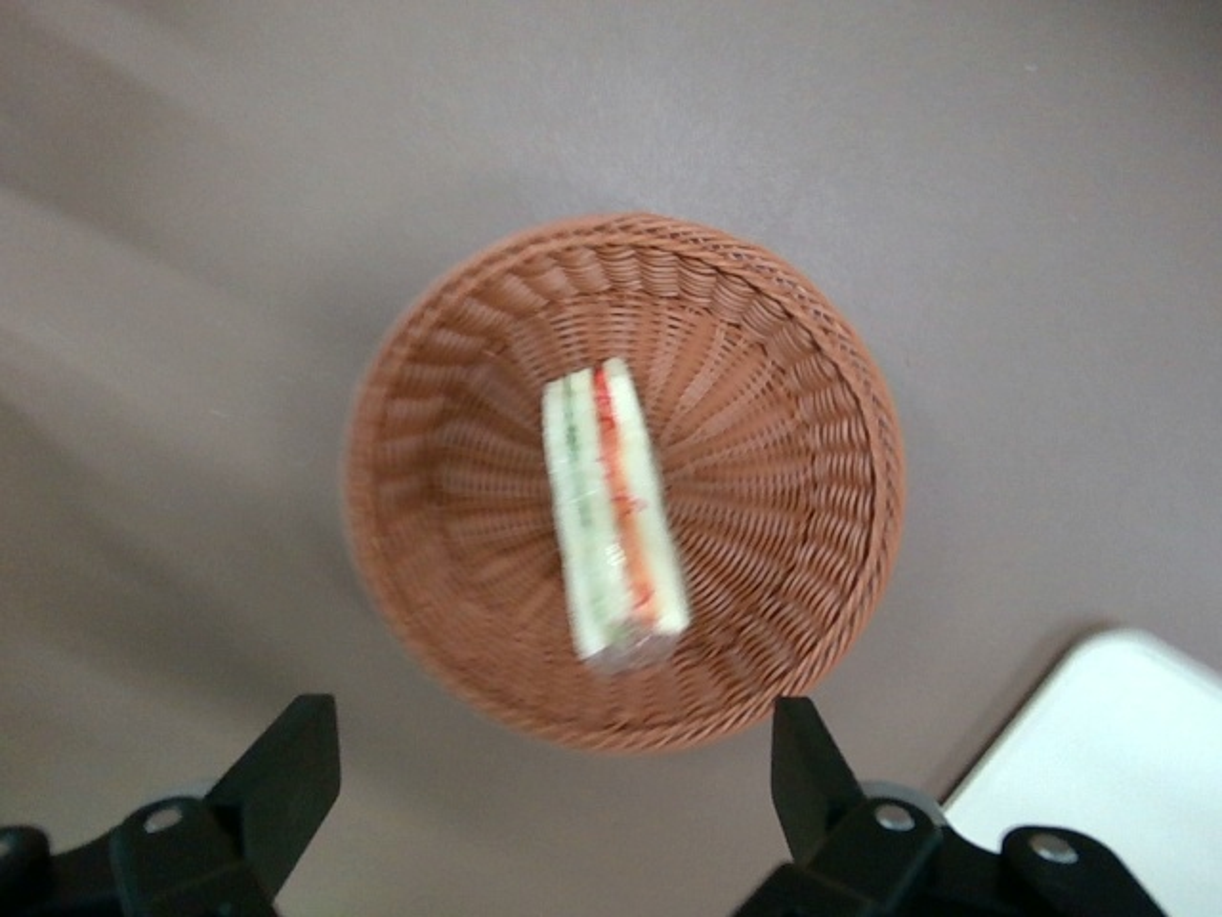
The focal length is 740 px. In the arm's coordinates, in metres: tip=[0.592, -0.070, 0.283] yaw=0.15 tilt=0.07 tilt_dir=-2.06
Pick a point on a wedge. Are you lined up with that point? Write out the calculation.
Wedge: pixel (615, 516)
Where the gripper would land: (605, 487)
Gap right in the picture: about 0.005 m
Gap up in the picture: about -0.012 m
Picture right, in the arm's axes = (cos(yaw), sin(yaw)) = (cos(0.15), sin(0.15)) = (0.989, 0.149)
Picture up, in the arm's axes = (-sin(yaw), cos(yaw)) = (-0.149, 0.989)
Move = gap right * picture right + gap up * picture up = 0.005 * (0.989, 0.149) + (-0.012) * (-0.149, 0.989) = (0.007, -0.011) m
Goal = tip + move = (0.592, -0.070) + (0.007, -0.011) = (0.599, -0.081) m
Length of the move = sqrt(0.007^2 + (-0.011)^2) = 0.013 m
Lined up (within 0.02 m)? 0.013 < 0.02, so yes
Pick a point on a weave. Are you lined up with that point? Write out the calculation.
Weave: pixel (800, 476)
Where the gripper would land: (605, 487)
Gap right in the picture: about 0.108 m
Gap up in the picture: about -0.012 m
Picture right, in the arm's axes = (cos(yaw), sin(yaw)) = (cos(0.15), sin(0.15)) = (0.989, 0.149)
Picture up, in the arm's axes = (-sin(yaw), cos(yaw)) = (-0.149, 0.989)
Move = gap right * picture right + gap up * picture up = 0.108 * (0.989, 0.149) + (-0.012) * (-0.149, 0.989) = (0.109, 0.004) m
Goal = tip + move = (0.592, -0.070) + (0.109, 0.004) = (0.701, -0.066) m
Length of the move = sqrt(0.109^2 + 0.004^2) = 0.109 m
Lined up (within 0.02 m)? 0.109 >= 0.02, so no
